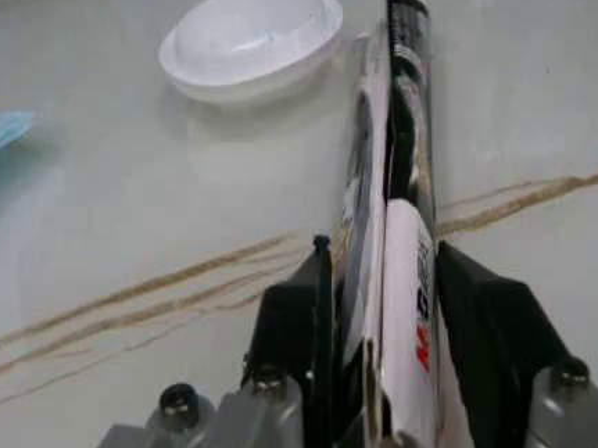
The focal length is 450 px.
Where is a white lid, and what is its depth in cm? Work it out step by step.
Position in the image: (253, 38)
Edges: (164, 70), (342, 17)
Span in the image = √((342 − 164)² + (70 − 17)²) = 186 px
True span ≈ 8.7 cm
Depth = focal length × true span / span in the image = 450 × 8.7 / 186 = 21.0 cm
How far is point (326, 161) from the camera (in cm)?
17.4
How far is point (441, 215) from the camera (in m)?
0.151
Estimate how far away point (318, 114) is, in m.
0.194
